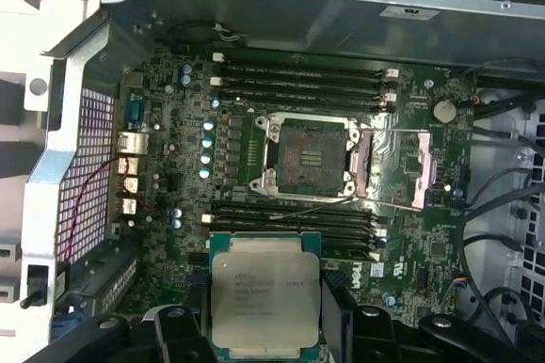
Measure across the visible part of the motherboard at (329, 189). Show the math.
Real size ≈ 30.5 cm
Opposite edges: (116, 177), (464, 197)
Size in pixels = sqrt((464 - 116)^2 + (197 - 177)^2) = 349 px
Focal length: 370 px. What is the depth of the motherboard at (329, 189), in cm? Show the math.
Depth = focal length * real size / size in pixels = 370 * 30.5 / 349 = 32.3 cm
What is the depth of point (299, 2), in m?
0.194
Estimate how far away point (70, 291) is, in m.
0.220
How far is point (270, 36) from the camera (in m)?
0.288
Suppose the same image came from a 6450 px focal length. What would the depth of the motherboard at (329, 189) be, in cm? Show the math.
Depth = focal length * real size / size in pixels = 6450 * 30.5 / 349 = 563.7 cm
